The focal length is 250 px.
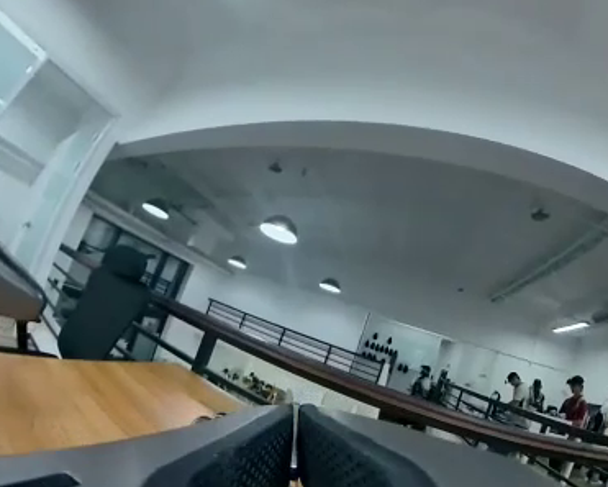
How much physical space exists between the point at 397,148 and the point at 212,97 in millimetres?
1766

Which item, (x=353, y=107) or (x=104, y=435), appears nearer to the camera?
(x=104, y=435)

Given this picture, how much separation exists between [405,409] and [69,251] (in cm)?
308.6

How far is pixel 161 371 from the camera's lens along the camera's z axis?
30.61 inches

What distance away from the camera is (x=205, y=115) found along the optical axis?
207.1 cm

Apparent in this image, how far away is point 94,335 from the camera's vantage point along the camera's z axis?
971 millimetres

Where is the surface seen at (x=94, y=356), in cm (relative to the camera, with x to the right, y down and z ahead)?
(-104.5, 52.0, 92.3)

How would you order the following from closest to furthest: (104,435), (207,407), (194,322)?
1. (104,435)
2. (207,407)
3. (194,322)

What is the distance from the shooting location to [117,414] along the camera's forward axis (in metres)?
0.403

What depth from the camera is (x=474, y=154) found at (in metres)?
1.284

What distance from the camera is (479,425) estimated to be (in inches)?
25.36

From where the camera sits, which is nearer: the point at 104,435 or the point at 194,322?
the point at 104,435

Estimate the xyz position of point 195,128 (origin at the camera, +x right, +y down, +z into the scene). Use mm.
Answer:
(-924, -1024, 2032)

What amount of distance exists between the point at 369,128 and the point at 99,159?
278.7cm

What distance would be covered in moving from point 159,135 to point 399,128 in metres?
2.185

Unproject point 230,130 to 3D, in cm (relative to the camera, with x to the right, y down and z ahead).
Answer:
(-57.3, -91.0, 190.1)

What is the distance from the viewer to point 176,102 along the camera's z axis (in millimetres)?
2451

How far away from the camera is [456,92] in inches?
54.35

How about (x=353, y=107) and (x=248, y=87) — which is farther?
(x=248, y=87)

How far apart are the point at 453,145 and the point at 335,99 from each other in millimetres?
815

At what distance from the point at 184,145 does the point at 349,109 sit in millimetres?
1598

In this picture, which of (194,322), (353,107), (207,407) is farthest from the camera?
(353,107)

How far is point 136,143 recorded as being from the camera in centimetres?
244.9
